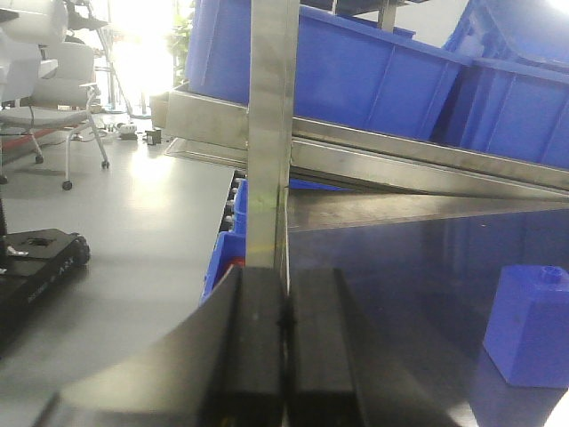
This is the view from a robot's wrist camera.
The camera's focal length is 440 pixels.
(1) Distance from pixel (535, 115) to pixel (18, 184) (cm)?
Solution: approx 273.0 centimeters
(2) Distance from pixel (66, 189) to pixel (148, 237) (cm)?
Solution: approx 84.1 centimeters
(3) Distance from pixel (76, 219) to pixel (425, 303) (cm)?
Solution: approx 217.7 centimeters
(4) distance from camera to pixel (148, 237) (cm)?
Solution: That's 208.9 centimeters.
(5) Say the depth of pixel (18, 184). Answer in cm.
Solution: About 262.7 centimeters from the camera.
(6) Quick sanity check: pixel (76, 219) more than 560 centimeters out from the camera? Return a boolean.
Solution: false
